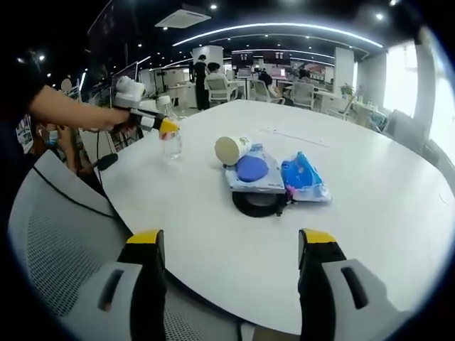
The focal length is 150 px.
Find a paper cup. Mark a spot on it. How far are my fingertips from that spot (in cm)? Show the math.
Where the fingertips would meet: pixel (242, 228), depth ≈ 12.8 cm
Paper cup: pixel (231, 148), depth ≈ 34.9 cm
Ahead = object depth - fingertip depth = 34.9 - 12.8 = 22.1 cm
Right of the fingertips ≈ -0.9 cm
Down from the fingertips ≈ -9.8 cm
Total distance = √(ahead² + right² + down²) = √(22.1² + (-0.9)² + (-9.8)²) = 24.2 cm
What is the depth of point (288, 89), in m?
2.856
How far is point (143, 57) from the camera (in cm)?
394.6
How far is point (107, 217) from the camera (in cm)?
24.2
